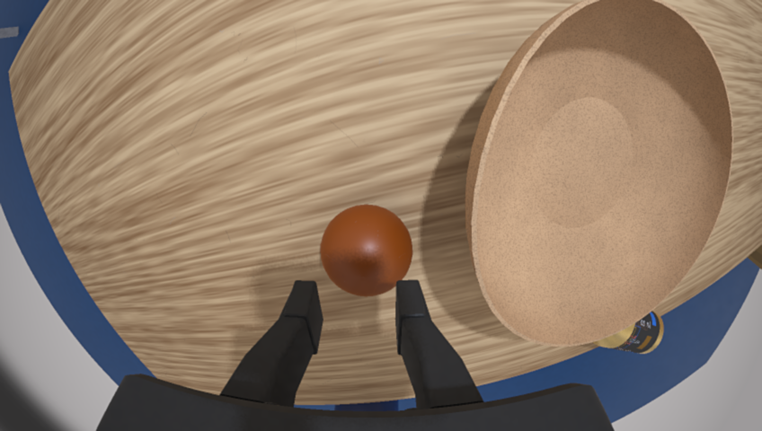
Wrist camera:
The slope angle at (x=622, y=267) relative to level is 42 degrees.
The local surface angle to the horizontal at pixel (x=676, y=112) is 42 degrees.
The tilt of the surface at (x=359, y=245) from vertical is 53 degrees.
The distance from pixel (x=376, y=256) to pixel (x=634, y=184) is 0.217 metres.
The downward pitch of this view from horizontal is 64 degrees.
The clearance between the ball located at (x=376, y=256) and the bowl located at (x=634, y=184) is 0.035 metres.
